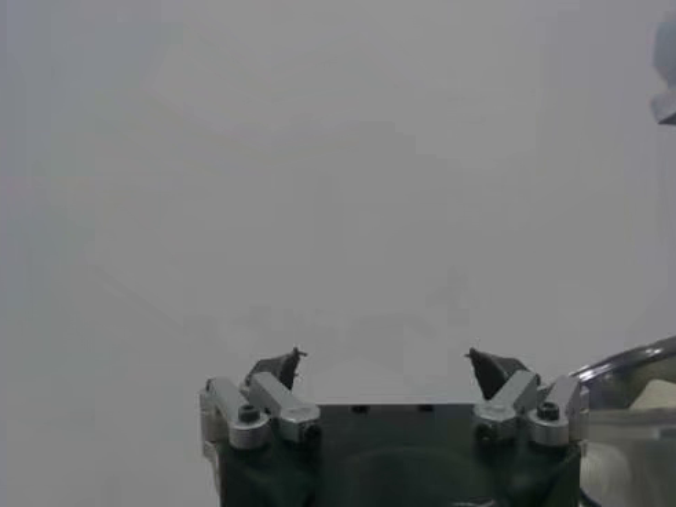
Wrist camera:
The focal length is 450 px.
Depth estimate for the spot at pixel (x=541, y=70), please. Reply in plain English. Its depth is about 682 millimeters.
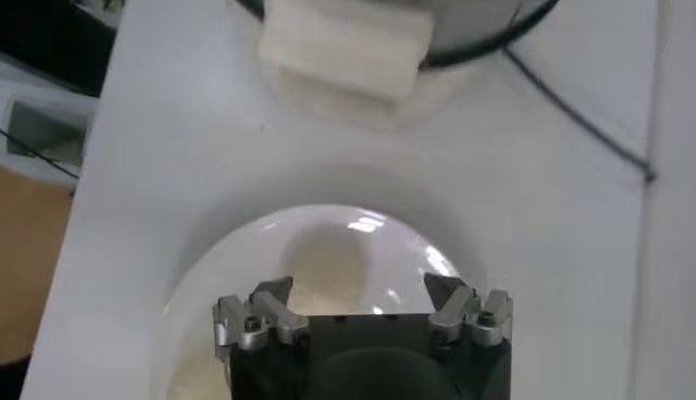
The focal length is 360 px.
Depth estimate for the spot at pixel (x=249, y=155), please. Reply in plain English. Its depth is about 368 millimeters.
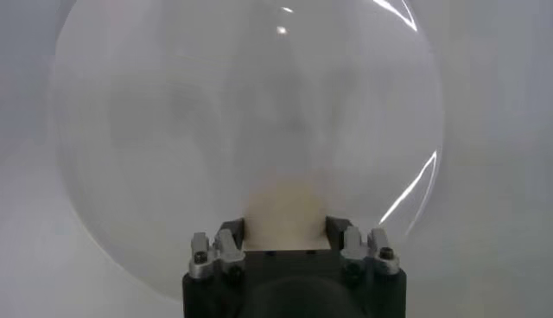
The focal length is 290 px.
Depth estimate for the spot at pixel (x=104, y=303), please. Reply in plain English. Its depth is about 226 millimeters.
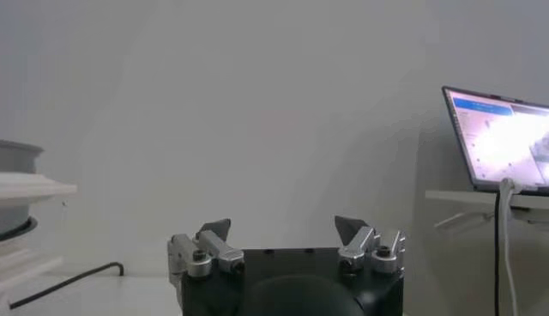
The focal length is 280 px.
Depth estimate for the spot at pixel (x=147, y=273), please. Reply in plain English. Its depth is about 558 millimeters.
